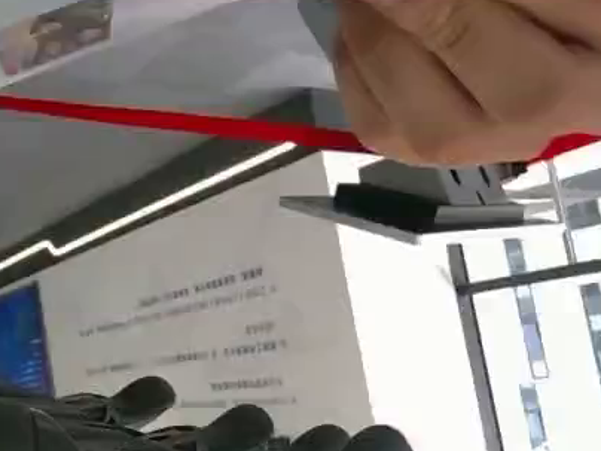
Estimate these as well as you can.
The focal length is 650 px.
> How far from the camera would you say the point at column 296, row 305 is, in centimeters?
Close to 350.1 cm.
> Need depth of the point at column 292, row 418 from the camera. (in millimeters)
It's 3494 mm away.
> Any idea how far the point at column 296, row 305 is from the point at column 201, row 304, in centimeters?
About 72.4 cm.
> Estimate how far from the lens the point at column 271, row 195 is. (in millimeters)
Roughly 3638 mm from the viewpoint.
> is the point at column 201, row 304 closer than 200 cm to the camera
No
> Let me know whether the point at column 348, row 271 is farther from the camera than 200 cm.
Yes
